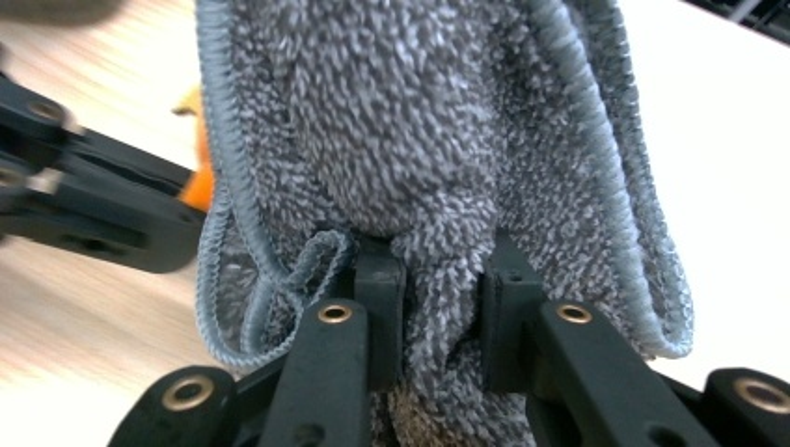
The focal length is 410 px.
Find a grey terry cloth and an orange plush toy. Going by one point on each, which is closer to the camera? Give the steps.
Grey terry cloth: at (423, 121), depth ≈ 6.9 cm
Orange plush toy: at (196, 194), depth ≈ 10.2 cm
Compare the depths: 6.9 < 10.2
Closer to the camera: grey terry cloth
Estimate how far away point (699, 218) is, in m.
0.218
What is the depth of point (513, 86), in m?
0.082
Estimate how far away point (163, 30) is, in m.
0.216
